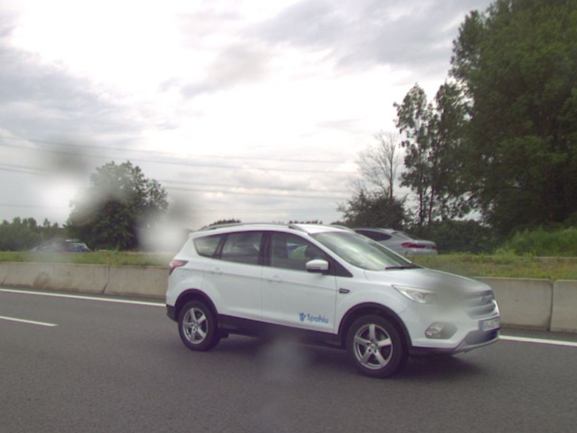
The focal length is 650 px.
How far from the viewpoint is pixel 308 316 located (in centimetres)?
854

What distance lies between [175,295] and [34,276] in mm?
13836

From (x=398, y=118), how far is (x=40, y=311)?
55.0 meters

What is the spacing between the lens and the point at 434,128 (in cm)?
6619

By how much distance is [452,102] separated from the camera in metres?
66.9

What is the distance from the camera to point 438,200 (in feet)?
216

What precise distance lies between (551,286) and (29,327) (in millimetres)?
8881

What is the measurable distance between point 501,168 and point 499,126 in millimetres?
8679

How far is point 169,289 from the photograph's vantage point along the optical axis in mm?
8920

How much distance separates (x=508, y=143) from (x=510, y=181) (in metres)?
6.76

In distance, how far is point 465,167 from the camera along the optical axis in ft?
212

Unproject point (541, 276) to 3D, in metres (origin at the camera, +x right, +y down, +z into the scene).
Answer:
(4.40, 1.02, 11.92)

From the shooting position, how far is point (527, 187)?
7706 cm

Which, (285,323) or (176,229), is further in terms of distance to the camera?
(176,229)

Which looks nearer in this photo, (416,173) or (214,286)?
(214,286)

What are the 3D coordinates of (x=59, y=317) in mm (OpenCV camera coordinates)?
(-4601, 1968, 12584)

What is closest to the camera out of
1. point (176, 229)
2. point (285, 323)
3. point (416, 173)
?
point (285, 323)

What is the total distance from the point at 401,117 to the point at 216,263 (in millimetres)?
57998

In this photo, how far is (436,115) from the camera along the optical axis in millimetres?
63447

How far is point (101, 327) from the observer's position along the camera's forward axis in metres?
9.99

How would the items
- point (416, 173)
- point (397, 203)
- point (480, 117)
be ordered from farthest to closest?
1. point (480, 117)
2. point (397, 203)
3. point (416, 173)

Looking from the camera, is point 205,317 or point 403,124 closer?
point 205,317

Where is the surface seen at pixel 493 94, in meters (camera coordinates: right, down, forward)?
(20.14, -11.76, 67.62)
